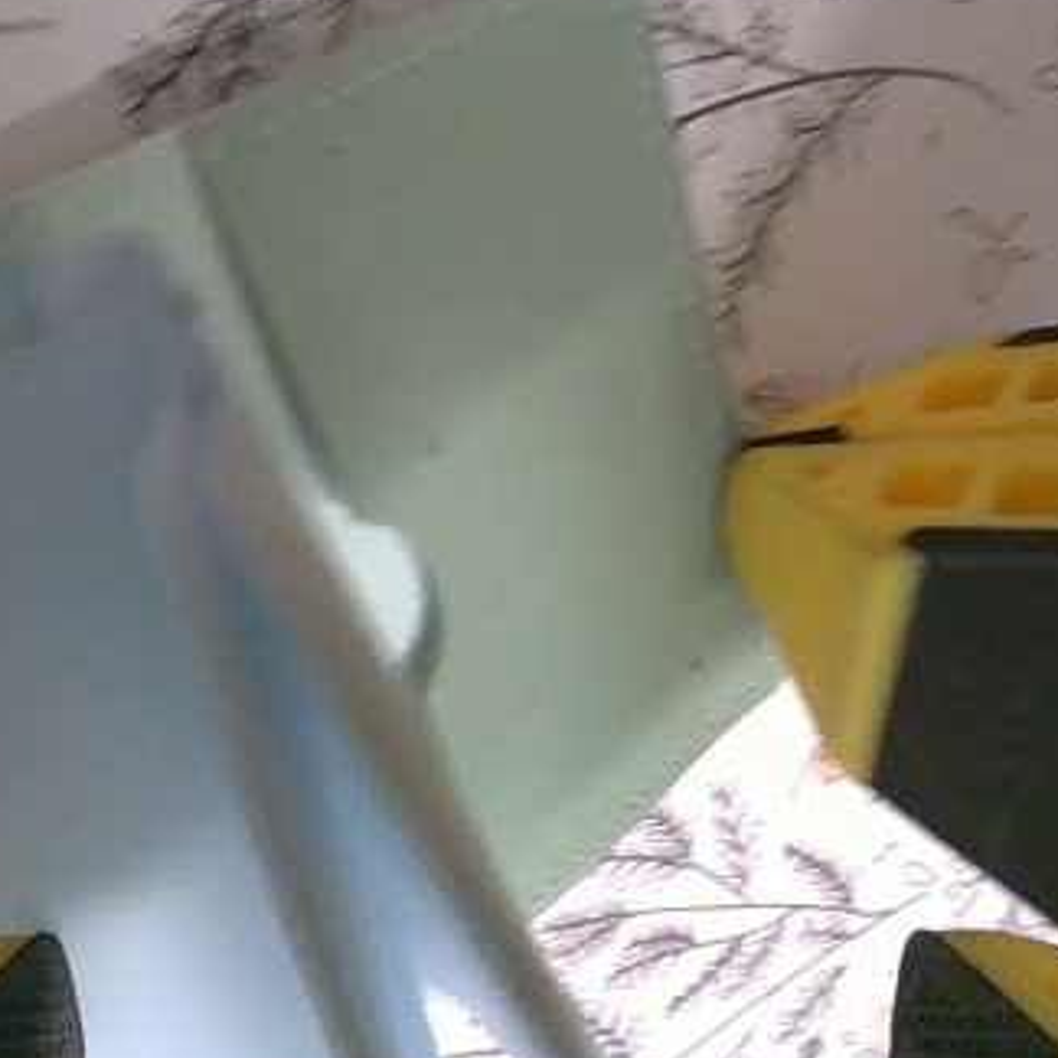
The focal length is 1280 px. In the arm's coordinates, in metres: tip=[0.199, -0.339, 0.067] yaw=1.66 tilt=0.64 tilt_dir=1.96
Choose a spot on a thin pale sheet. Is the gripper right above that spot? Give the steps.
Thin pale sheet: at (357, 821)
Going straight down, the gripper lands at: (216, 761)
Gap right in the image ≈ 0.017 m
Gap up in the image ≈ -0.013 m
Image right, in the arm's axes = (cos(yaw), sin(yaw)) = (cos(1.66), sin(1.66)) = (-0.089, 0.996)
Image up, in the arm's axes = (-sin(yaw), cos(yaw)) = (-0.996, -0.089)
Move = gap right × image right + gap up × image up = 0.017 × (-0.089, 0.996) + (-0.013) × (-0.996, -0.089) = (0.011, 0.018) m
Target = tip + move = (0.199, -0.339) + (0.011, 0.018) = (0.210, -0.321) m
Distance to move = √(0.011² + 0.018²) = 0.021 m
Lined up (within 0.02 m)? 0.021 ≥ 0.02, so no
